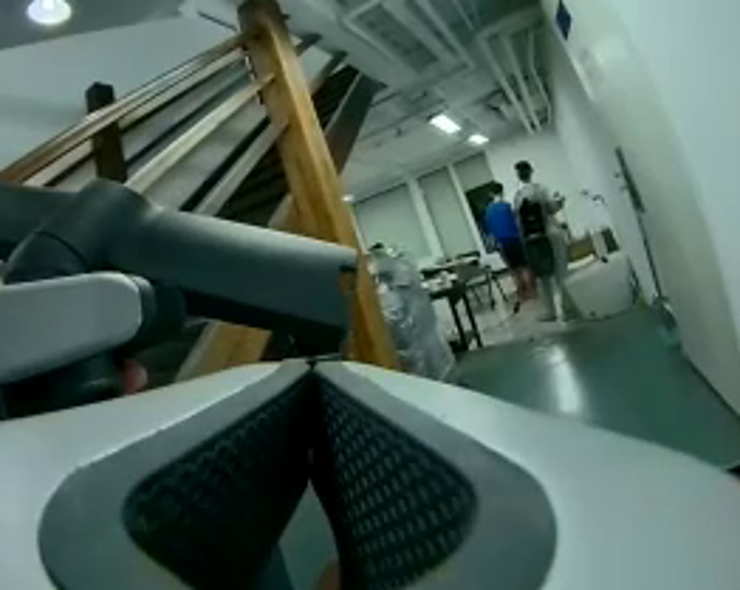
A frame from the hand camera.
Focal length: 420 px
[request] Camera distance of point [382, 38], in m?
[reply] 2.889 meters.
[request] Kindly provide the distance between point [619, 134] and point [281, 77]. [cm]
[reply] 159.9 centimeters.
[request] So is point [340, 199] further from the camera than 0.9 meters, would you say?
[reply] Yes.
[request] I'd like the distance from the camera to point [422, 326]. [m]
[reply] 2.488 meters.
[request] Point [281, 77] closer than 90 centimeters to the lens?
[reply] No.
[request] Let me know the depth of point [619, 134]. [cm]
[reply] 180.0 centimeters.
